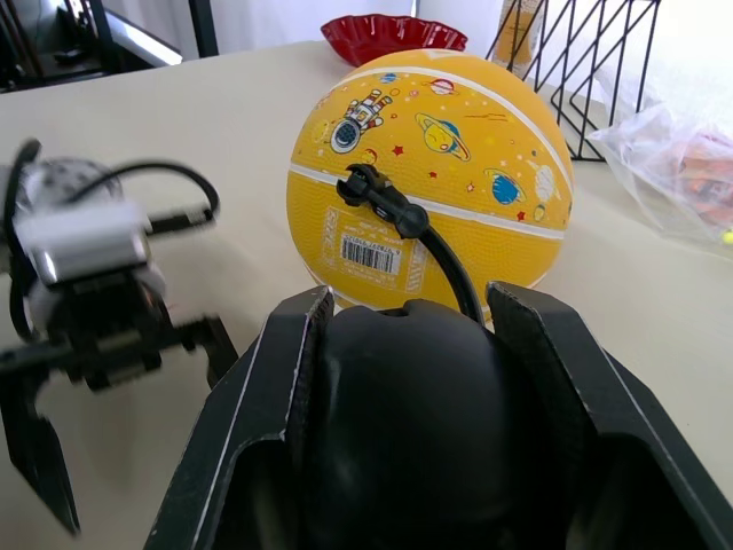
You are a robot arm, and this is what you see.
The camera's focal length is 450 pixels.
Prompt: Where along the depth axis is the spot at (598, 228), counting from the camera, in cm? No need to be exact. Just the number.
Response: 40

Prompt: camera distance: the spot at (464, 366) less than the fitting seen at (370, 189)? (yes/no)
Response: yes

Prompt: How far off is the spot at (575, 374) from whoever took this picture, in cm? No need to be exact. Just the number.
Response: 6

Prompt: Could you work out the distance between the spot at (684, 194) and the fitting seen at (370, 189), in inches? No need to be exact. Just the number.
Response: 15

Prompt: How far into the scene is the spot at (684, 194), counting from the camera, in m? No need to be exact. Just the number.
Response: 0.42

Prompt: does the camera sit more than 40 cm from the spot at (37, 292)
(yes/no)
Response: no

